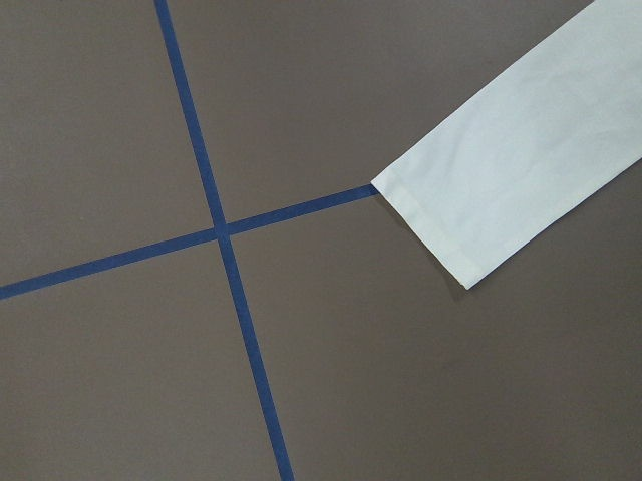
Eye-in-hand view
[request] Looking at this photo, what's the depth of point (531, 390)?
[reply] About 14.7 in
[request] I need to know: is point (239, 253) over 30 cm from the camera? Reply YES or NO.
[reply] YES
